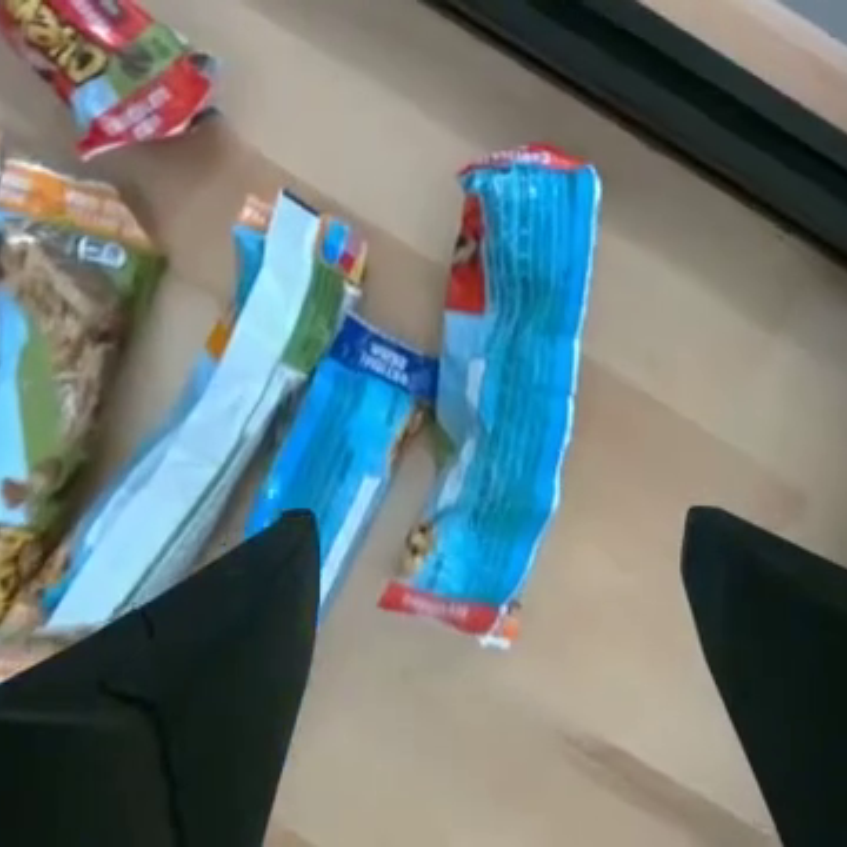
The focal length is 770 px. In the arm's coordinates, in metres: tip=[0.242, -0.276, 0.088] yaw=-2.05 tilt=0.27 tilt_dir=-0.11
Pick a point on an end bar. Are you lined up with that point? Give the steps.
End bar: at (511, 379)
Spot straight below the gripper: (523, 463)
Error right in the image ≈ -0.003 m
Error up in the image ≈ 0.020 m
Image right, in the arm's axes = (cos(yaw), sin(yaw)) = (cos(-2.05), sin(-2.05)) = (-0.461, -0.887)
Image up, in the arm's axes = (-sin(yaw), cos(yaw)) = (0.887, -0.461)
Move = error right × image right + error up × image up = -0.003 × (-0.461, -0.887) + 0.020 × (0.887, -0.461) = (0.019, -0.007) m
Goal = tip + move = (0.242, -0.276) + (0.019, -0.007) = (0.261, -0.283) m
Distance to move = √(0.019² + (-0.007)²) = 0.02025 m
Lined up (within 0.02 m)? 0.02025 ≥ 0.02, so no
